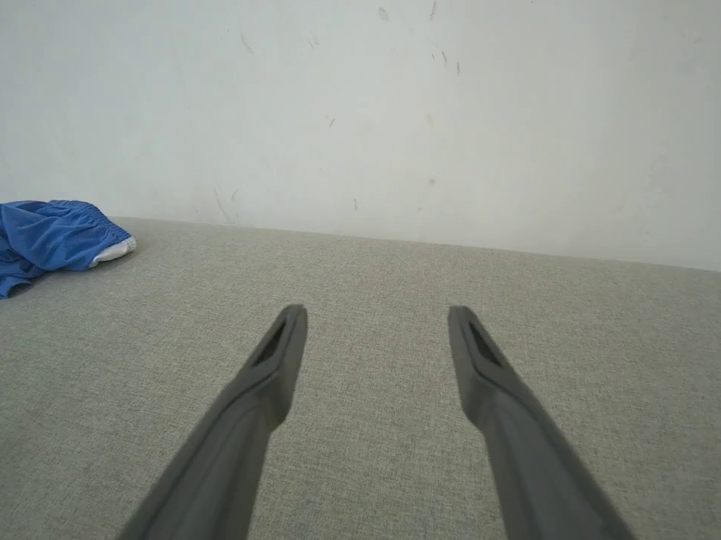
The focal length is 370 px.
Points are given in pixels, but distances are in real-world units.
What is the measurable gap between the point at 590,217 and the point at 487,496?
45.7cm

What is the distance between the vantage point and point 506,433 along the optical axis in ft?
0.225

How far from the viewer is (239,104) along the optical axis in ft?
1.889

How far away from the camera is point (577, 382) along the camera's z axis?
25.9 cm

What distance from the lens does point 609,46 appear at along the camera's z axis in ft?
1.330

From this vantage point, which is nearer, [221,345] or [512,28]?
[221,345]

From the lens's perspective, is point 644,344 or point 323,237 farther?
point 323,237

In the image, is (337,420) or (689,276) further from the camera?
(689,276)

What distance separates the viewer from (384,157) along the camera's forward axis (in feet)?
1.827

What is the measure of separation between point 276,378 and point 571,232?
56.7 cm

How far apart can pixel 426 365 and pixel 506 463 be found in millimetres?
214

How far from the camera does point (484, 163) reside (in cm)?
51.9

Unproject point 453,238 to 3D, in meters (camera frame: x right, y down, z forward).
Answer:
(0.150, -0.051, 0.596)

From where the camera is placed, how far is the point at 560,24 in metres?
0.408

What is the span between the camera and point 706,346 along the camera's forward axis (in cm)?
28.9

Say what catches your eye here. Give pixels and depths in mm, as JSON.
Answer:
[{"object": "garment", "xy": [28, 244], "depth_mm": 384}]

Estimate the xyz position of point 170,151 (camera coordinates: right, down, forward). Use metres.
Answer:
(-0.333, -0.207, 0.660)

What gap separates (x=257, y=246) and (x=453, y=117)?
12.29 inches
